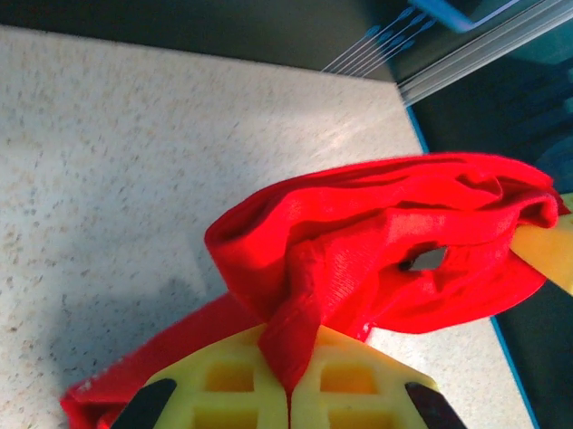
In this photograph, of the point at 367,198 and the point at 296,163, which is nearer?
the point at 367,198

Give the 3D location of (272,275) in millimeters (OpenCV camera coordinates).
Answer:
(-3, 15, 86)

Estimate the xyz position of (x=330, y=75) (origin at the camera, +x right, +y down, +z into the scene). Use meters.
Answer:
(0.062, -0.197, 0.497)

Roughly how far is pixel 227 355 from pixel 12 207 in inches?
7.57

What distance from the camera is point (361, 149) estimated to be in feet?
1.628

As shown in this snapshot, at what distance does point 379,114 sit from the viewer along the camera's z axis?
0.572m

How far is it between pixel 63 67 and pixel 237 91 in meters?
0.156

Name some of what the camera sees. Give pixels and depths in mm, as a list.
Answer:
- red t-shirt (384, 241): 101 mm

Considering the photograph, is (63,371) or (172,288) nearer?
(63,371)

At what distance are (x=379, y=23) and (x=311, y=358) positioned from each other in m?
0.441

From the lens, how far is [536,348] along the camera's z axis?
25.63 inches

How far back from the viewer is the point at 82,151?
9.17 inches

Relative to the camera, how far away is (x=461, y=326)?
1.808 feet

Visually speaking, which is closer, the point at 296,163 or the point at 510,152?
the point at 296,163

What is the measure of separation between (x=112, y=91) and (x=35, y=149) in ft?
0.243

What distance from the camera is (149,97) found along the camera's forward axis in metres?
0.281

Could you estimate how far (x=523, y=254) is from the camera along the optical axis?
0.597ft

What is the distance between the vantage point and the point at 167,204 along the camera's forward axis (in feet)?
0.868
